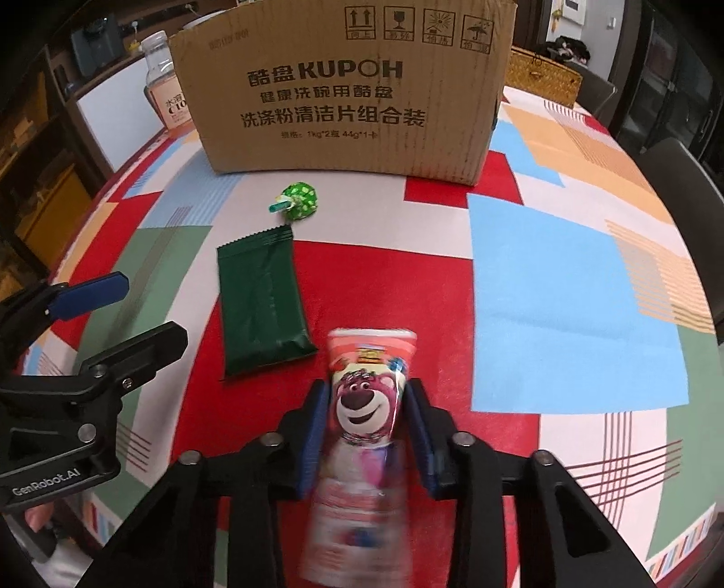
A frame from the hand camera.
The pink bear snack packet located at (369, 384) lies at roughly 117 mm from the camera.
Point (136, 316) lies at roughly 153 mm from the camera.
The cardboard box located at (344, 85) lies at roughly 132 mm from the camera.
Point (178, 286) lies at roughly 162 mm from the camera.
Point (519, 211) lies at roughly 182 mm from the camera.
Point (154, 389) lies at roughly 129 mm from the camera.
